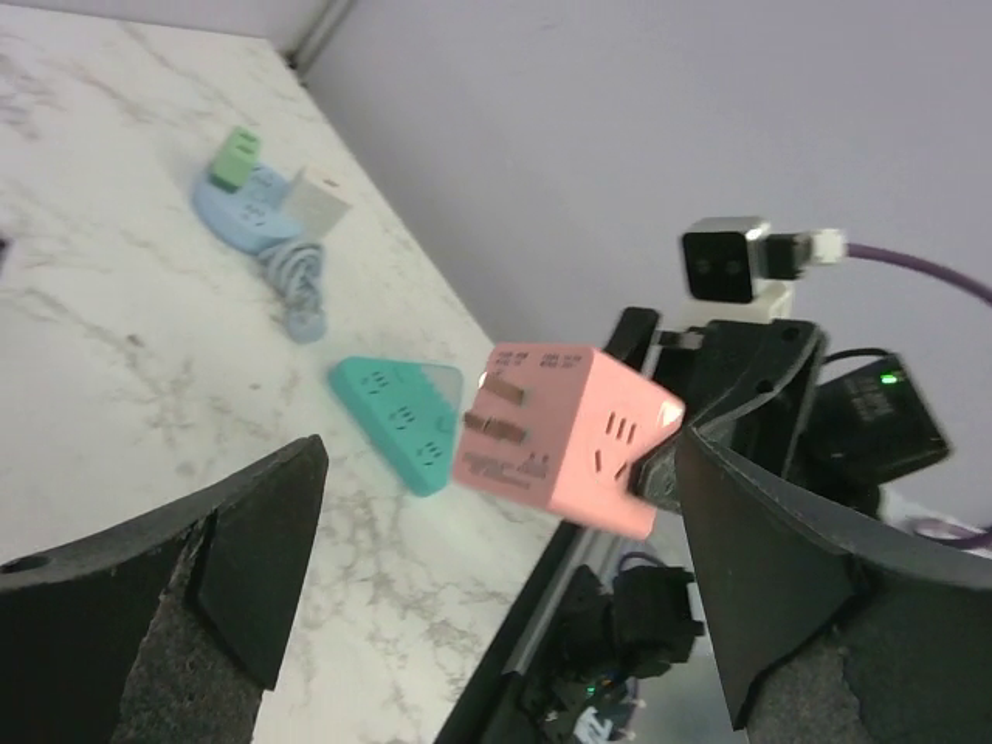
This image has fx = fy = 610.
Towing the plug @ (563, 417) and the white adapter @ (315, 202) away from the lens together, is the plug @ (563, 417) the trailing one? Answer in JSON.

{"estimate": "yes"}

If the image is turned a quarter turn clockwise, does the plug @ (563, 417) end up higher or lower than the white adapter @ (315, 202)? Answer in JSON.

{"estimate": "lower"}

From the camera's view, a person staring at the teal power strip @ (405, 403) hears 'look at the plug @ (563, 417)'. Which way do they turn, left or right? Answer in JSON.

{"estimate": "right"}

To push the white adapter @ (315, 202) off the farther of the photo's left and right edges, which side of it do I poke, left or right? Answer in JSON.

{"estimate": "left"}

